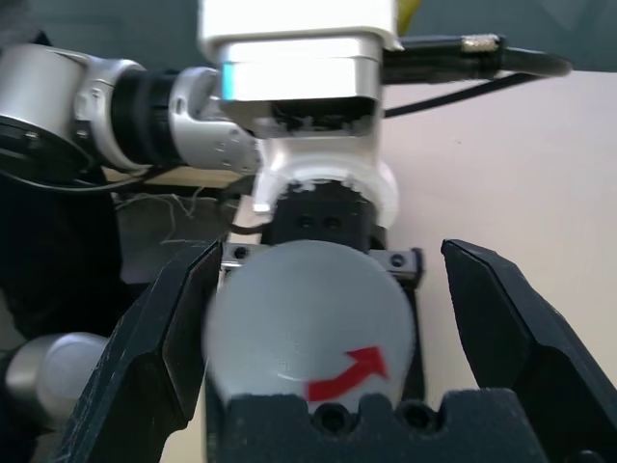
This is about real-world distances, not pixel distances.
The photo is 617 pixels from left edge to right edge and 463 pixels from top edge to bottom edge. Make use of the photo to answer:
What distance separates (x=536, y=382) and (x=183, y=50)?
1.509 meters

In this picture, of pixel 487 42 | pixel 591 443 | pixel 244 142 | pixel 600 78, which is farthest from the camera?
pixel 600 78

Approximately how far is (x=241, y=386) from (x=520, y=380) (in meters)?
0.060

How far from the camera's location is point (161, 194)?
4.016 feet

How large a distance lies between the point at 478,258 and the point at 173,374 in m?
0.081

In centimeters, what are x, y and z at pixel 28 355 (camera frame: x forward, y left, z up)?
(37.8, 27.3, -12.6)

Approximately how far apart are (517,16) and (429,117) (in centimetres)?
106.4

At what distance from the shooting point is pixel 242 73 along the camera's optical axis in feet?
0.388

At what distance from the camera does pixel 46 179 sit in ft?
0.805

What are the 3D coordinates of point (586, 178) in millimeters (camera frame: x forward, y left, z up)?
(394, -297, 52)

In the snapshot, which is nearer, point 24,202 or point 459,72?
point 459,72

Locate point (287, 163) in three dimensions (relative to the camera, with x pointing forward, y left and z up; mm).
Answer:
(159, 6, 27)

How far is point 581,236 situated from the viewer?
339 millimetres

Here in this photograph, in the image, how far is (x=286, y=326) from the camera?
94mm

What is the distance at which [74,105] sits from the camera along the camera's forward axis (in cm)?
21.8

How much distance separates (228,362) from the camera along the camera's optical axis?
0.090 metres

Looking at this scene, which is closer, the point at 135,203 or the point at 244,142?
the point at 244,142

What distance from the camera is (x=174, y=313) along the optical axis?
0.283 feet

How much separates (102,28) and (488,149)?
138.3 cm

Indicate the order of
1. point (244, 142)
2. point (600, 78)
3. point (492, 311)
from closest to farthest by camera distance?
point (492, 311), point (244, 142), point (600, 78)

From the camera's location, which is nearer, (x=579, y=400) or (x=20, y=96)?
(x=579, y=400)

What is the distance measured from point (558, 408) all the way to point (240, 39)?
12.4 cm

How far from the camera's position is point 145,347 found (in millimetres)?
76
